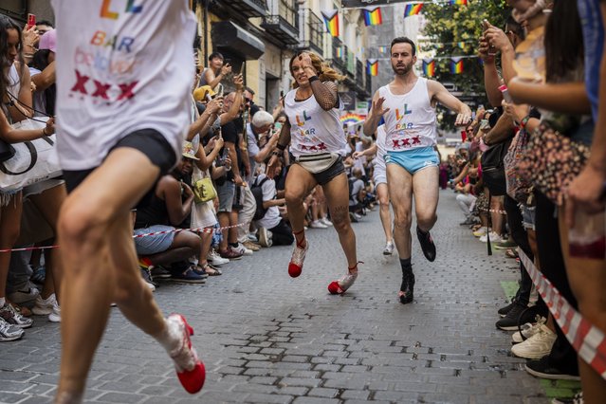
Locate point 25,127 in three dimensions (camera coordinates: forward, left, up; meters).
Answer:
(5.45, 2.06, 0.55)

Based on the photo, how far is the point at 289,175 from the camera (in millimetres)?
6941

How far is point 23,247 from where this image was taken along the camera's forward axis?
21.5ft

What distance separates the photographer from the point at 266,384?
13.0 feet

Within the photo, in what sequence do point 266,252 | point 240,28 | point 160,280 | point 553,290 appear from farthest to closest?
point 240,28 → point 266,252 → point 160,280 → point 553,290

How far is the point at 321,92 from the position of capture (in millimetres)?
6770

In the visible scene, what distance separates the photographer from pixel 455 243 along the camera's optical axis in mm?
12141

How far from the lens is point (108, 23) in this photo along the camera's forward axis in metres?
2.91

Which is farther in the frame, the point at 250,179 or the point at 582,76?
the point at 250,179

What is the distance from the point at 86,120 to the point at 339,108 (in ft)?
14.3

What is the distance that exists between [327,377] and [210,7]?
1689cm

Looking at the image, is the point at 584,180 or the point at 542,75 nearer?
the point at 584,180

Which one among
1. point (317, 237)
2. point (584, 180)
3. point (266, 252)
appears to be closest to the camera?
point (584, 180)

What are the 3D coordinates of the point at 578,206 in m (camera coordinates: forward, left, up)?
(2.38, -0.90, -0.01)

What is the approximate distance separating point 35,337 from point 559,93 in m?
4.09

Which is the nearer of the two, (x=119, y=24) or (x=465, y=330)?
(x=119, y=24)

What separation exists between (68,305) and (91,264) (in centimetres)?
17

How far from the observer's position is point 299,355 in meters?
4.61

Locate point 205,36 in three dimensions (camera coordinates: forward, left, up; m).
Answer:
(19.30, 2.57, 4.36)

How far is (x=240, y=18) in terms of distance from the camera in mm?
21891

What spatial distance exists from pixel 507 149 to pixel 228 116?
481 centimetres

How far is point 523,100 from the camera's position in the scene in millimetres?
2832

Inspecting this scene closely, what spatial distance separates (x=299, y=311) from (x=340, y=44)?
33112 millimetres
